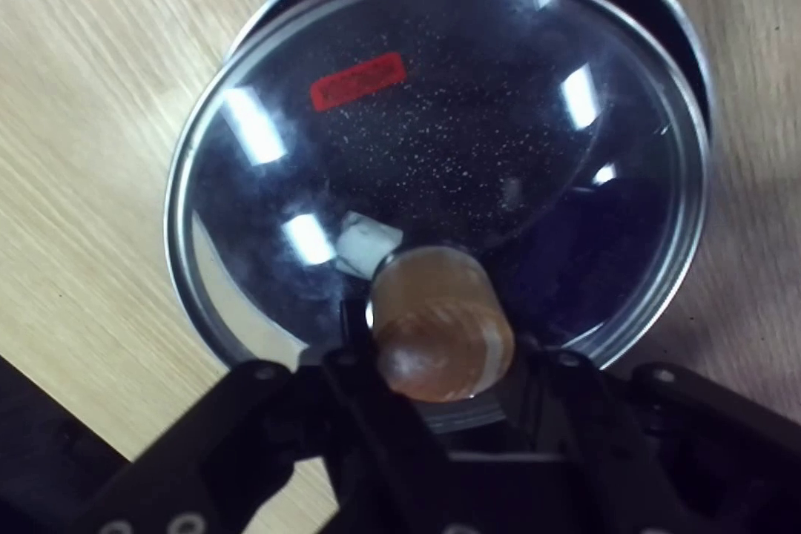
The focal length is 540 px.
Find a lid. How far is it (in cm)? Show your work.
Position in the image: (480, 124)
Edges: (171, 182), (702, 182)
Span in pixels = 702 - 171 = 531 px
Real span ≈ 16.8 cm
Depth = focal length × real span / span in pixels = 540 × 16.8 / 531 = 17.1 cm
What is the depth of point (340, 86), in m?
0.17
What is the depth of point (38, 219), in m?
0.30
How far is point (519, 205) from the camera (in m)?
0.18
